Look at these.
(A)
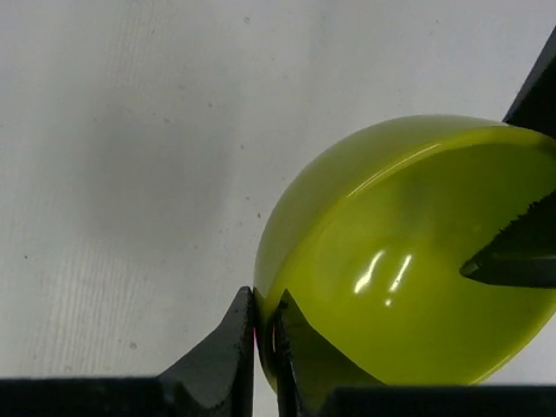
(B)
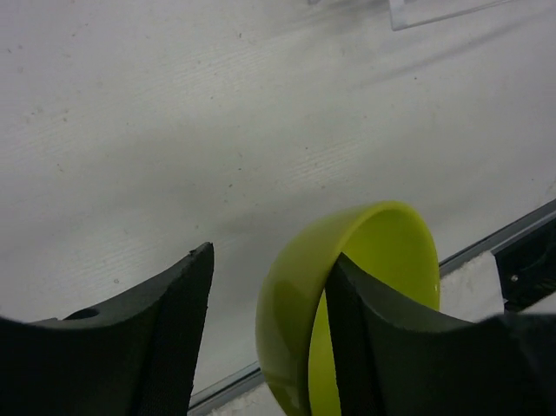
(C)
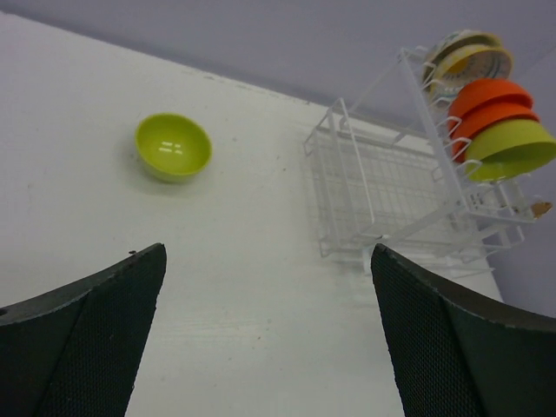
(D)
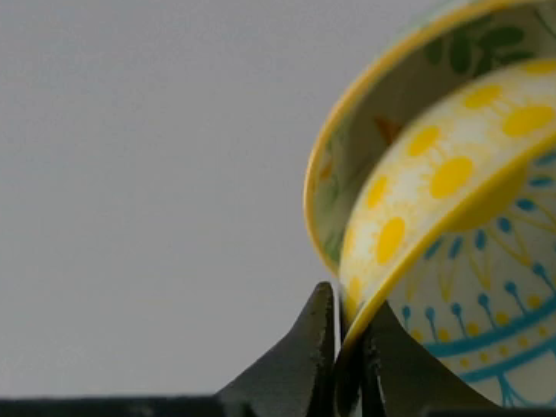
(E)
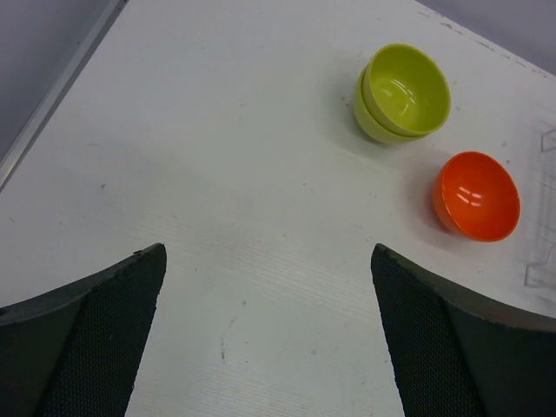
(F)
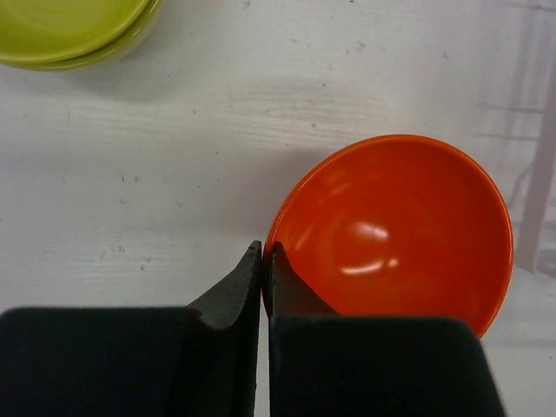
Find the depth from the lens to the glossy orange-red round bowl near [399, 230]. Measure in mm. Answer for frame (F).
171 mm
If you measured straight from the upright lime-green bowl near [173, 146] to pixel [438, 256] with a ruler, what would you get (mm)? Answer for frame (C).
573 mm
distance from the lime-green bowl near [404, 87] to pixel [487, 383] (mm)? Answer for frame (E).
434 mm
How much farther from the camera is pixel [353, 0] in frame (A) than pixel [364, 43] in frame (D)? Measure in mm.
58 mm
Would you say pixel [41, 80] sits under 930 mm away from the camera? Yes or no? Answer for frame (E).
yes
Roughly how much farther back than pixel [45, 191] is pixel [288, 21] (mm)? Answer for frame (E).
125 mm
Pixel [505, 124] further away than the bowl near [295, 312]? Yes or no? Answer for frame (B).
yes
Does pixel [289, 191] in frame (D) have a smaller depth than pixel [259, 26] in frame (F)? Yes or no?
no
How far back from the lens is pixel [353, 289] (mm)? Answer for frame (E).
393 mm
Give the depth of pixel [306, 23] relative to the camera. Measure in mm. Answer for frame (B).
315 mm
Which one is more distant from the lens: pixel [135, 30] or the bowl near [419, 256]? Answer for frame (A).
pixel [135, 30]
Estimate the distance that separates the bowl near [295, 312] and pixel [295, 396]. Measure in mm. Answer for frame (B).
32 mm
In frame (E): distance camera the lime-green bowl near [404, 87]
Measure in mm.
436 mm
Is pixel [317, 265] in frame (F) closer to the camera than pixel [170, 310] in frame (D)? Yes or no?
yes
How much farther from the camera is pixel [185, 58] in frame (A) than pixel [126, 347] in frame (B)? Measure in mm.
238 mm
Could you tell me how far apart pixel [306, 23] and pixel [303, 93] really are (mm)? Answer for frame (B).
65 mm
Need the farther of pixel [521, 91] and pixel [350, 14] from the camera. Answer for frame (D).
pixel [350, 14]
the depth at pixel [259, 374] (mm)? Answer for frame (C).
457 mm
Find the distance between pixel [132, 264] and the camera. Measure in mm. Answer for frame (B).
307 mm
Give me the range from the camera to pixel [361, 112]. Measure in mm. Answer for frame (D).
145 mm
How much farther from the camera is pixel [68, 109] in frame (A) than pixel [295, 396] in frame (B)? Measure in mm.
147 mm
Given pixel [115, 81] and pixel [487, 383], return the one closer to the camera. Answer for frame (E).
pixel [487, 383]
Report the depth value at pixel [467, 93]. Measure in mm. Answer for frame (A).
449 mm
